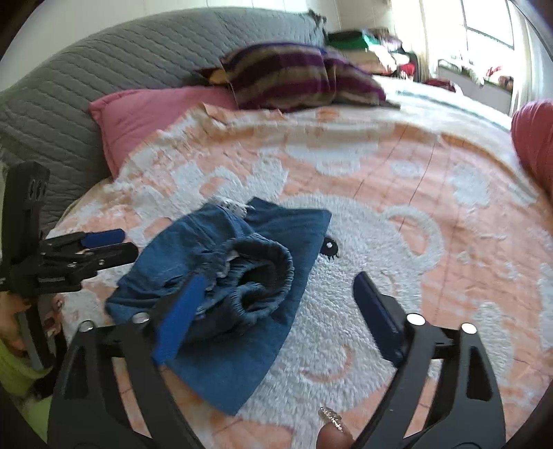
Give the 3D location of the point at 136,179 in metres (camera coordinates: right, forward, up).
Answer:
(-0.353, 0.446, 0.101)

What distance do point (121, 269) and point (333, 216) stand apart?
319 mm

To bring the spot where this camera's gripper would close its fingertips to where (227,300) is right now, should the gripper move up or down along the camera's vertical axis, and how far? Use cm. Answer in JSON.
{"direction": "down", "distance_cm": 2.4}

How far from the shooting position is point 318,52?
558mm

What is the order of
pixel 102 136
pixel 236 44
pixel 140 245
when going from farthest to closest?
pixel 236 44 → pixel 102 136 → pixel 140 245

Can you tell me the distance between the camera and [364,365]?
0.137 m

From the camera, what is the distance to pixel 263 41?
1.746ft

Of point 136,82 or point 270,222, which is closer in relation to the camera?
point 270,222

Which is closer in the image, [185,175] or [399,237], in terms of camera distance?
[399,237]

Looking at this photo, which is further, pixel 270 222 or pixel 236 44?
pixel 236 44

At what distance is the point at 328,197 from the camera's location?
302 millimetres

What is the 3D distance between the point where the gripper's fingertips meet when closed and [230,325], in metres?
0.067

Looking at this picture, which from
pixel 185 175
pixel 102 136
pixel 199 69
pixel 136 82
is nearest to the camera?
pixel 185 175

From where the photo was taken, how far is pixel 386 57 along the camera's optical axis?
3.818 feet

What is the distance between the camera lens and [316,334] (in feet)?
0.548

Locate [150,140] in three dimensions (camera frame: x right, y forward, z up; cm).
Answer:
(-33.3, 46.4, 21.1)

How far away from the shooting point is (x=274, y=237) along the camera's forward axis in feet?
0.762

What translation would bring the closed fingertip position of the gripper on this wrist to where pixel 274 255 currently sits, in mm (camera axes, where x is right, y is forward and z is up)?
(-3, 50, 6)

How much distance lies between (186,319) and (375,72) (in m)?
1.853

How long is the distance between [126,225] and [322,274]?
0.358m

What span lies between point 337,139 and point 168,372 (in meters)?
0.478

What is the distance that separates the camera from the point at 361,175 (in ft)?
1.077

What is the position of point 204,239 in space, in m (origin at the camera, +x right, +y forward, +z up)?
(-0.080, 0.228, -0.022)

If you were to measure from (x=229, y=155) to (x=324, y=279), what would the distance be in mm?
357

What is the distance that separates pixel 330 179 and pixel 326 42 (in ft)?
5.593

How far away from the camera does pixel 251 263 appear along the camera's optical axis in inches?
6.97

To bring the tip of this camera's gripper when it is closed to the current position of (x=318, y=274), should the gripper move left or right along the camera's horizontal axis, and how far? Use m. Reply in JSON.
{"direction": "right", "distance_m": 0.043}
